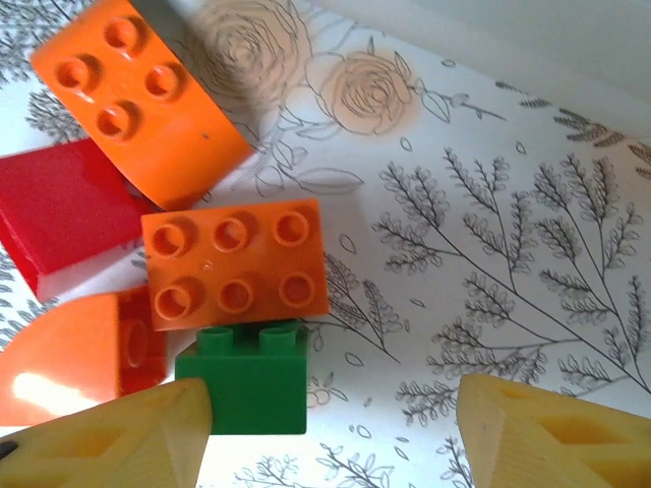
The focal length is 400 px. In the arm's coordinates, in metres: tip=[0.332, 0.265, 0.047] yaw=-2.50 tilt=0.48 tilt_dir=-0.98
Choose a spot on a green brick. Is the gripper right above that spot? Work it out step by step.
Green brick: pixel (245, 381)
Spot straight below the gripper: (329, 359)
Gap right in the image ≈ -0.020 m
Gap up in the image ≈ 0.004 m
Image right, in the arm's axes = (cos(yaw), sin(yaw)) = (cos(-2.50), sin(-2.50)) = (-0.801, -0.598)
Image up, in the arm's axes = (-sin(yaw), cos(yaw)) = (0.598, -0.801)
Move = gap right * image right + gap up * image up = -0.020 * (-0.801, -0.598) + 0.004 * (0.598, -0.801) = (0.018, 0.009) m
Goal = tip + move = (0.332, 0.265) + (0.018, 0.009) = (0.350, 0.274) m
Distance to move = sqrt(0.018^2 + 0.009^2) = 0.02012 m
Lined up (within 0.02 m)? 0.02012 >= 0.02, so no
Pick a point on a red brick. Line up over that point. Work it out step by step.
Red brick: pixel (61, 218)
Spot straight below the gripper: (329, 359)
Gap right in the image ≈ -0.068 m
Gap up in the image ≈ 0.044 m
Image right, in the arm's axes = (cos(yaw), sin(yaw)) = (cos(-2.50), sin(-2.50)) = (-0.801, -0.598)
Image up, in the arm's axes = (-sin(yaw), cos(yaw)) = (0.598, -0.801)
Move = gap right * image right + gap up * image up = -0.068 * (-0.801, -0.598) + 0.044 * (0.598, -0.801) = (0.081, 0.005) m
Goal = tip + move = (0.332, 0.265) + (0.081, 0.005) = (0.413, 0.270) m
Distance to move = sqrt(0.081^2 + 0.005^2) = 0.081 m
Lined up before moving (within 0.02 m)? 0.081 >= 0.02, so no
